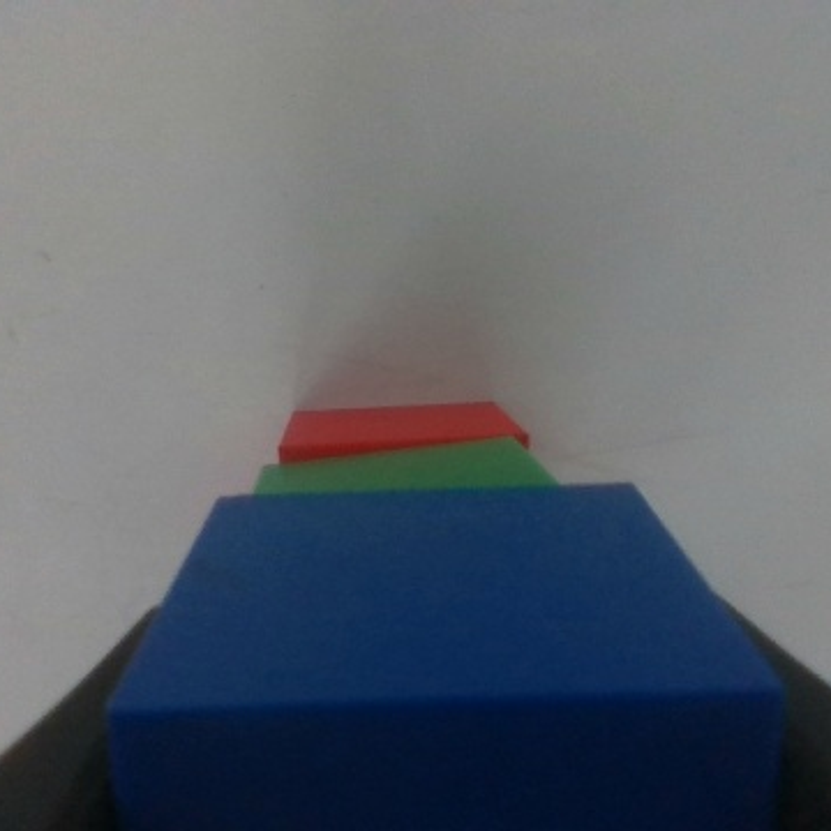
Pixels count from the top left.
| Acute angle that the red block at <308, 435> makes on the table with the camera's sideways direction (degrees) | 3° |
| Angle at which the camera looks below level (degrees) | 82° |
